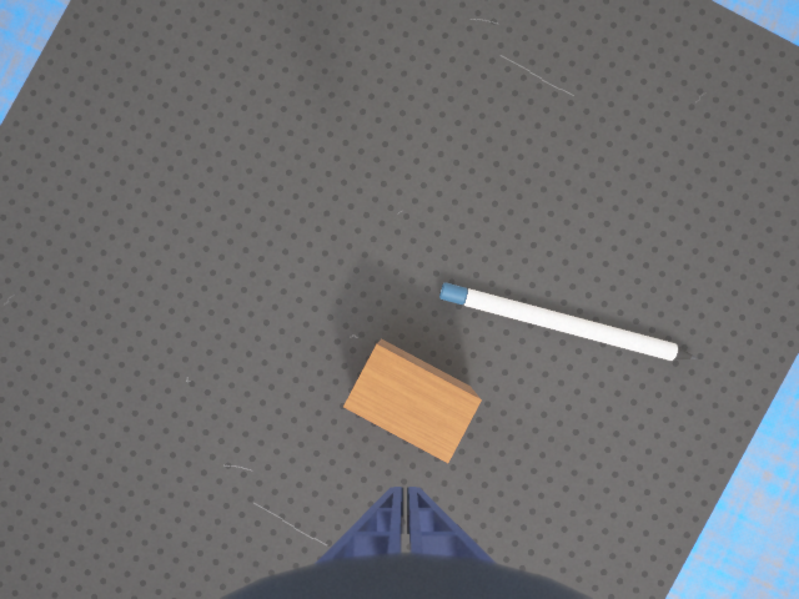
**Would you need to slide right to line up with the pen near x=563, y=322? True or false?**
true

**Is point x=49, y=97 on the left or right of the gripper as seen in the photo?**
left

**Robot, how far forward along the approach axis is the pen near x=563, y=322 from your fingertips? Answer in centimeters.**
13.2

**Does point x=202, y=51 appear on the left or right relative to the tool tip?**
left

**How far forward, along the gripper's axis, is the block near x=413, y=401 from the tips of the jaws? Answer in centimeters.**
9.7

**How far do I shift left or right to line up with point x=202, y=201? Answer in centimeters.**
left 11.2

